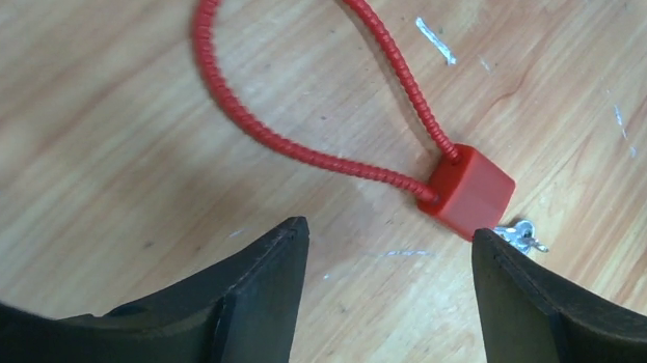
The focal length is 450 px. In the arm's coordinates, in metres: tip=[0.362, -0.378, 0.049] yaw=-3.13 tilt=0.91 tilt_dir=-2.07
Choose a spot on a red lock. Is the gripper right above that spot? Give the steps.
Red lock: at (473, 187)
Where the gripper would land: (348, 215)
Error right in the image ≈ 0.047 m
Error up in the image ≈ 0.011 m
Image right, in the arm's axes = (cos(yaw), sin(yaw)) = (cos(-3.13), sin(-3.13)) = (-1.000, -0.012)
Image up, in the arm's axes = (-sin(yaw), cos(yaw)) = (0.012, -1.000)
Move = error right * image right + error up * image up = 0.047 * (-1.000, -0.012) + 0.011 * (0.012, -1.000) = (-0.047, -0.012) m
Target = tip + move = (0.362, -0.378) + (-0.047, -0.012) = (0.315, -0.390) m
Distance to move = sqrt((-0.047)^2 + (-0.012)^2) = 0.049 m
Lined up (within 0.02 m)? 0.049 >= 0.02, so no
